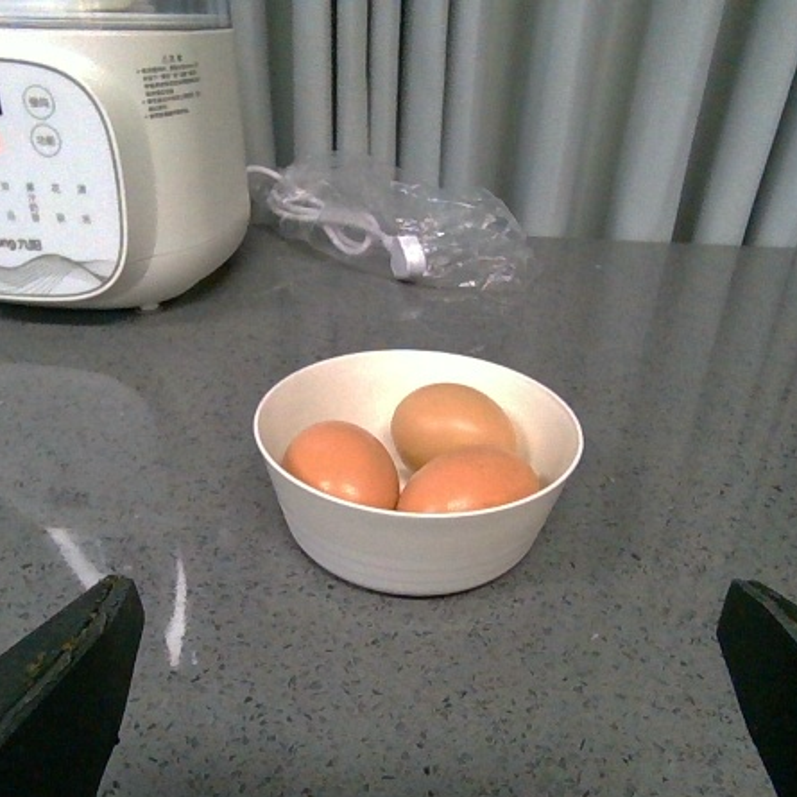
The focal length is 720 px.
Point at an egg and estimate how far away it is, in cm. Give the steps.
Position in the image: (335, 457)
Endpoints: (292, 439), (398, 482)
Span in the image = √((398 − 292)² + (482 − 439)²) = 114 px
Real span ≈ 4.3 cm
Depth = focal length × real span ÷ span in the image = 720 × 4.3 ÷ 114 = 27.2 cm
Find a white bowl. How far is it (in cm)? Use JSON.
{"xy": [384, 550], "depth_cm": 22.8}
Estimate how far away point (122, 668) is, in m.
0.094
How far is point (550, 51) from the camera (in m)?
0.583
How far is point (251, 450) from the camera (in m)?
0.329
